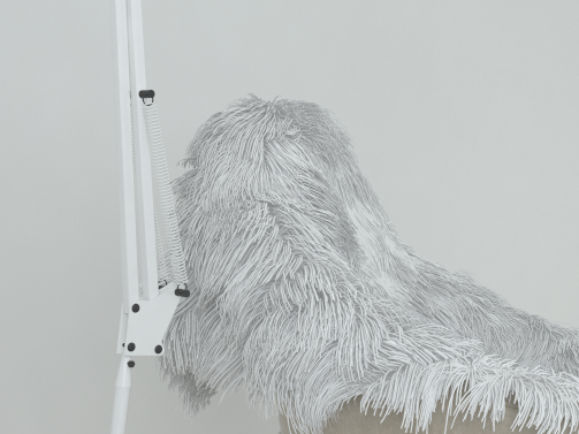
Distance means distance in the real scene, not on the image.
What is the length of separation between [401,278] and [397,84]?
894 millimetres

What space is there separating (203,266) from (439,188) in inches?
52.1

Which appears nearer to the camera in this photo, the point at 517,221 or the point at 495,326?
the point at 495,326

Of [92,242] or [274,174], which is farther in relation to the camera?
[92,242]

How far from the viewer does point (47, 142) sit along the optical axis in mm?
1651

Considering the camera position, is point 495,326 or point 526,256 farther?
point 526,256

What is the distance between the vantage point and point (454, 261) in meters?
2.37

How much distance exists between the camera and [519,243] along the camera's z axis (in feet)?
8.37

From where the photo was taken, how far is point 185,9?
5.96 feet

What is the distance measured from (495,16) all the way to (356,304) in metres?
1.63

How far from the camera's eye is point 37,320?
1.65 metres

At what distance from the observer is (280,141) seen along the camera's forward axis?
46.8 inches

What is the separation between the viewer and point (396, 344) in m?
0.89

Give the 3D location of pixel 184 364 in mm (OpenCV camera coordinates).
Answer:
(-119, 169, 1174)

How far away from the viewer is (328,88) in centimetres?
206

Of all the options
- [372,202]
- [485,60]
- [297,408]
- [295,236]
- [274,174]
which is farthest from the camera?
[485,60]

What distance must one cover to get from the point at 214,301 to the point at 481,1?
4.99 ft

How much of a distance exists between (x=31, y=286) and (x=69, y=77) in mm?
338

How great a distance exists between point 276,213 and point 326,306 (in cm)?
17

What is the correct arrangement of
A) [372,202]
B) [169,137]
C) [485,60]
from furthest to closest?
[485,60] → [169,137] → [372,202]

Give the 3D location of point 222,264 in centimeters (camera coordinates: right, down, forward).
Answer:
(-7, 5, 106)

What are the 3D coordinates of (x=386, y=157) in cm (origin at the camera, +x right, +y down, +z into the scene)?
(21, -13, 219)

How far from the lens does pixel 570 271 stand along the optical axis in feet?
8.94
